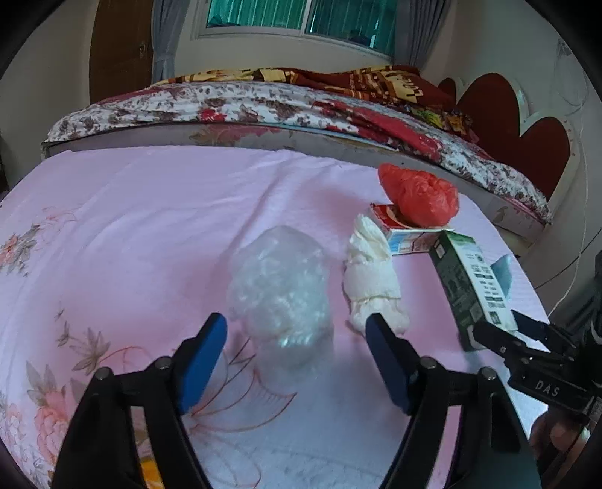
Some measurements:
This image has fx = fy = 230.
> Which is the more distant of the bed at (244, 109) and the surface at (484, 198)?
surface at (484, 198)
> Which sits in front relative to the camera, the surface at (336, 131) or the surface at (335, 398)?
surface at (335, 398)
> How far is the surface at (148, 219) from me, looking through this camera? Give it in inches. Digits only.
8.2
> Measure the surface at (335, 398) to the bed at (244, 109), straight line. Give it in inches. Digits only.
18.9
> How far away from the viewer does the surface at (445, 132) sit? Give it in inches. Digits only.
37.5
